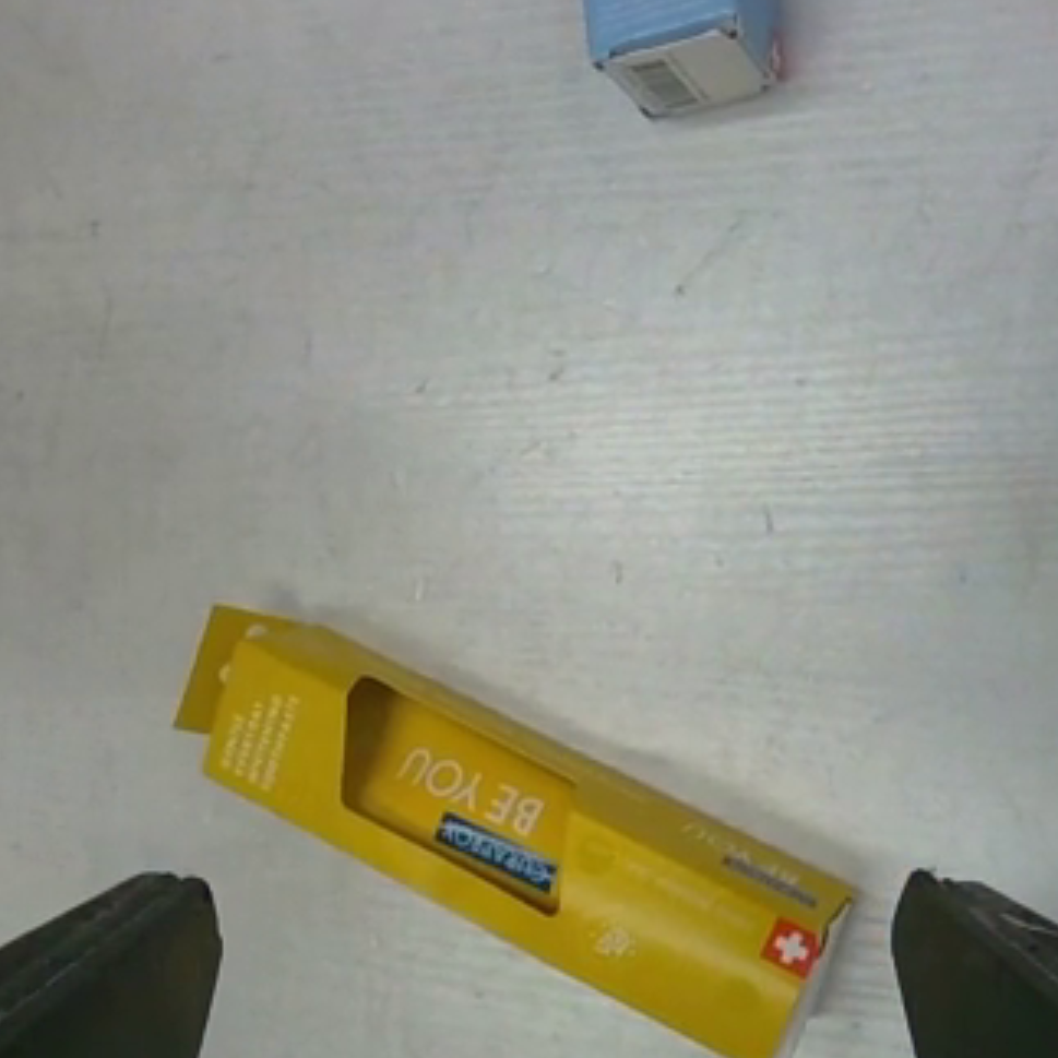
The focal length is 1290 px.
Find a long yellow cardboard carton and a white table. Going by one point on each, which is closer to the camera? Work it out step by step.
Long yellow cardboard carton: pixel (535, 836), depth ≈ 30.0 cm
White table: pixel (11, 329), depth ≈ 37.9 cm
Depths: 30.0 < 37.9
Answer: long yellow cardboard carton
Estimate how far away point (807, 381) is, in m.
0.295
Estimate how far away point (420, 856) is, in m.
0.306
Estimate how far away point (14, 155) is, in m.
0.373
